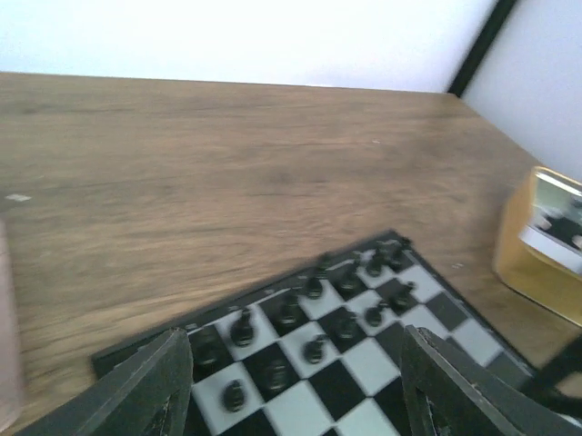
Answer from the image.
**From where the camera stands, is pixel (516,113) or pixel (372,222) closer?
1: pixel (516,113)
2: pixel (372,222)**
2

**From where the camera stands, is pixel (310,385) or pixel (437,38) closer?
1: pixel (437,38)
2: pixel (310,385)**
2

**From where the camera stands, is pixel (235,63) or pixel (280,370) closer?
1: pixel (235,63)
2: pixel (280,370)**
2

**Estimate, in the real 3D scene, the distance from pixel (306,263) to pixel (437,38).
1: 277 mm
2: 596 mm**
2

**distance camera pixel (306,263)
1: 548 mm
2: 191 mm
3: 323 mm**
3

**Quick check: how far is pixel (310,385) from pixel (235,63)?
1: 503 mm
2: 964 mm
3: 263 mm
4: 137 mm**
1

